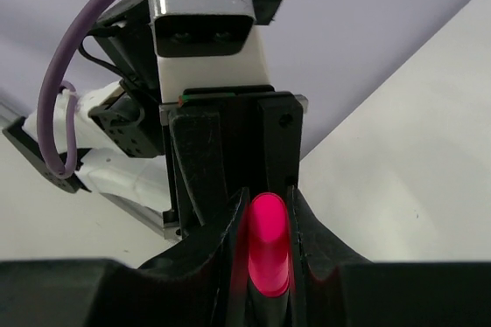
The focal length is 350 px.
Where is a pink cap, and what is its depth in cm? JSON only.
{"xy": [269, 240], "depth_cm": 11.9}
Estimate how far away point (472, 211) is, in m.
0.299
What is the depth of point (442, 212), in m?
0.321
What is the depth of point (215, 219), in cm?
10.7
